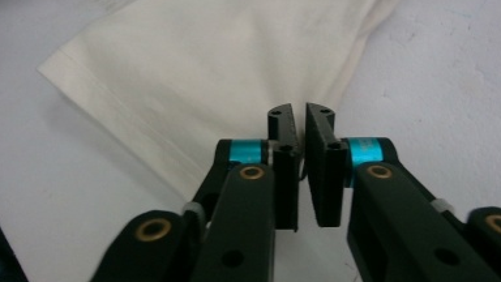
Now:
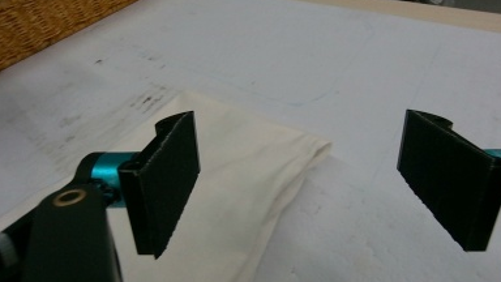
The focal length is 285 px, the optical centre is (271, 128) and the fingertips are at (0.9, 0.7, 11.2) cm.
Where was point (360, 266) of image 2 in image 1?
[467, 89]
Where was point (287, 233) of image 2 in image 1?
[376, 59]
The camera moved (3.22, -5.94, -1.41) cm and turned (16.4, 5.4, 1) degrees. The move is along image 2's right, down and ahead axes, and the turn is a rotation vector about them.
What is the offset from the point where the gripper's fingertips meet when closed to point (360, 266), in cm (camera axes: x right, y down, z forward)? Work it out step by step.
Same point in image 1: (467, 89)
Lens distortion: small
Corrected for the turn = (467, 89) rotated by (-16.4, -5.4, -1) degrees = (430, 168)
Shift in y = 168 - 266 = -98 px
Pixels from centre = 168 - 128 = 40 px
Depth = (focal length * move down - pixels from centre * move ahead) / shift = (285 * (-5.94) - 40 * (-1.41)) / (-98) = (-1692.9 - (-56.4)) / (-98) = -1636.5 / (-98) = 16.7 cm
Right of the camera = (x - centre x) * depth / focal length = (360 - 271) * 16.7 / 285 = 5.2 cm
Down from the camera = (y - centre y) * depth / focal length = (266 - 128) * 16.7 / 285 = 8.1 cm
From the fingertips = (right, down, depth) - fingertips = (5.2, 8.1, 16.7) - (0.9, 0.7, 11.2) = (4.3, 7.4, 5.5) cm
If I closed now, would that point be between the fingertips? no
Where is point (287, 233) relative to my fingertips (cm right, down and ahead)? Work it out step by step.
Same point in image 1: (376, 59)
Lens distortion: small
Corrected for the turn = (376, 59) rotated by (-16.4, -5.4, -1) degrees = (343, 141)
Shift in y = 141 - 233 = -92 px
Pixels from centre = 141 - 128 = 13 px
Depth = (focal length * move down - pixels from centre * move ahead) / shift = (285 * (-5.94) - 13 * (-1.41)) / (-92) = (-1692.9 - (-18.33)) / (-92) = -1674.57 / (-92) = 18.2 cm
Right of the camera = (x - centre x) * depth / focal length = (287 - 271) * 18.2 / 285 = 1.0 cm
Down from the camera = (y - centre y) * depth / focal length = (233 - 128) * 18.2 / 285 = 6.7 cm
From the fingertips = (right, down, depth) - fingertips = (1.0, 6.7, 18.2) - (0.9, 0.7, 11.2) = (0.1, 6.0, 7.0) cm
If I closed now, would that point be between the fingertips? no
